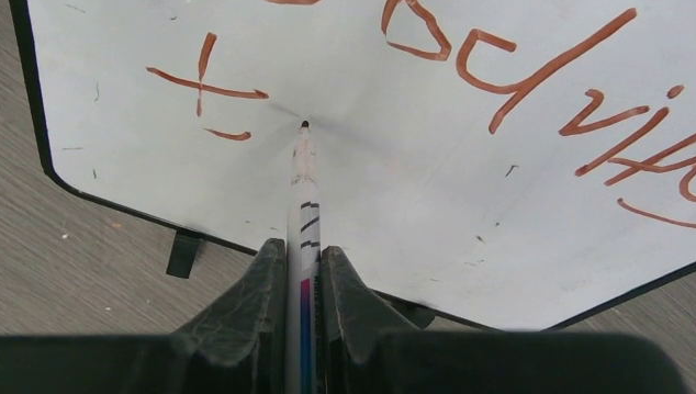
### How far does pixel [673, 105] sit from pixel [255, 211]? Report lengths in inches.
7 in.

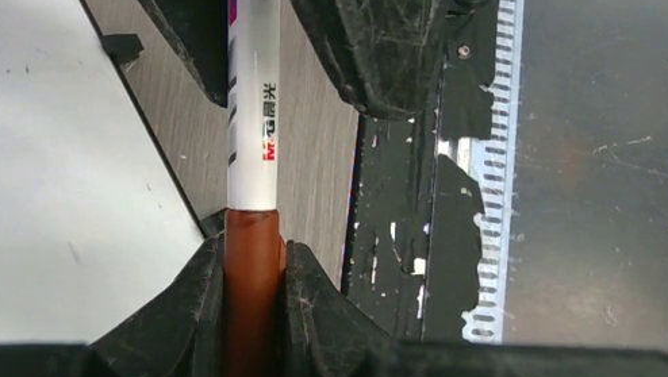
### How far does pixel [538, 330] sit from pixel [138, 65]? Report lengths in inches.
14 in.

